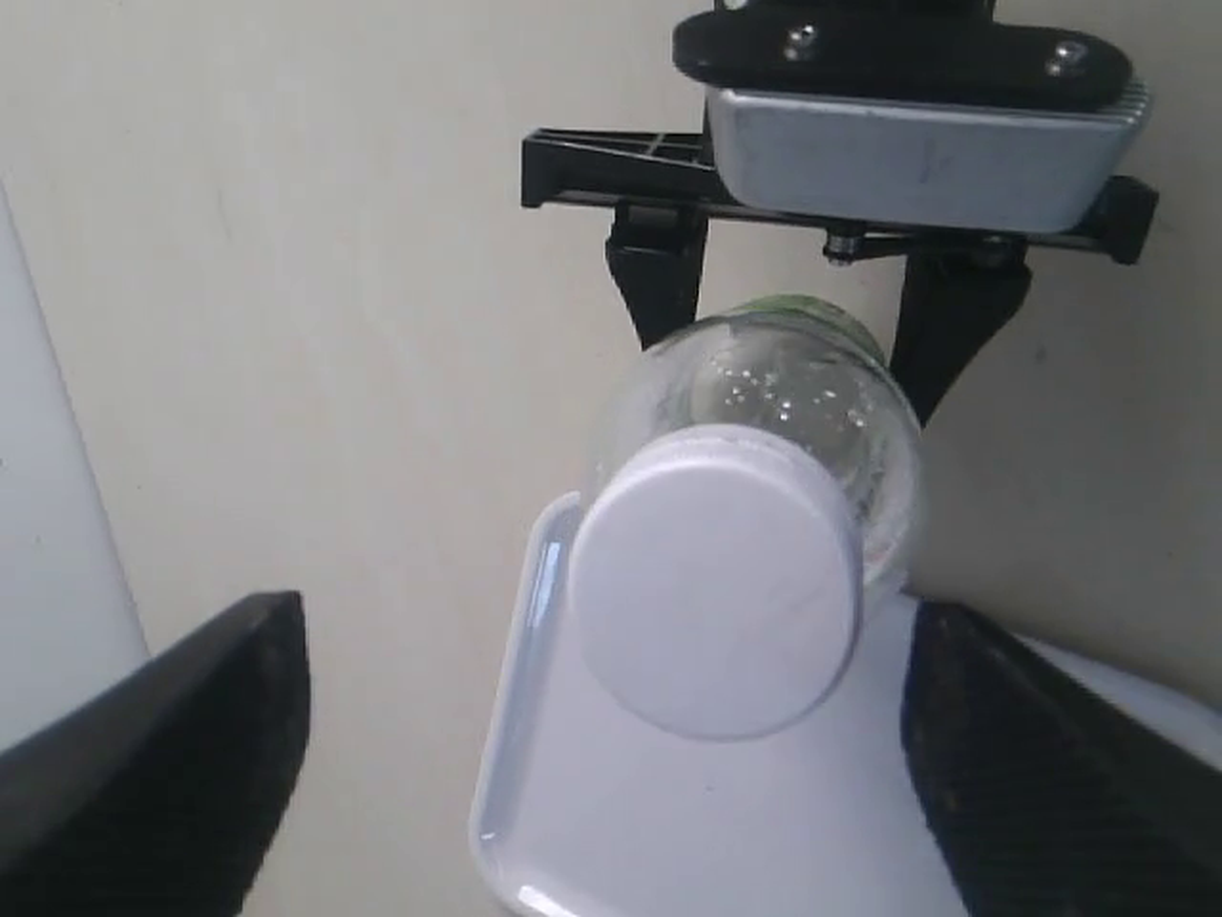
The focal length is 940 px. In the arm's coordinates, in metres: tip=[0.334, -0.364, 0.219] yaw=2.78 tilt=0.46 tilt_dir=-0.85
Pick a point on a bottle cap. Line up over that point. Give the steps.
Bottle cap: pixel (715, 564)
Going straight down, the gripper lands at: (646, 642)
Error right in the picture ≈ 0.009 m
Error up in the picture ≈ 0.012 m
Picture right, in the arm's axes = (cos(yaw), sin(yaw)) = (cos(2.78), sin(2.78)) = (-0.935, 0.354)
Picture up, in the arm's axes = (-sin(yaw), cos(yaw)) = (-0.354, -0.935)
Move = error right × picture right + error up × picture up = 0.009 × (-0.935, 0.354) + 0.012 × (-0.354, -0.935) = (-0.013, -0.008) m
Goal = tip + move = (0.334, -0.364) + (-0.013, -0.008) = (0.321, -0.372) m
Length of the move = √((-0.013)² + (-0.008)²) = 0.015 m
Lined up to begin with (within 0.02 m)? 0.015 < 0.02, so yes
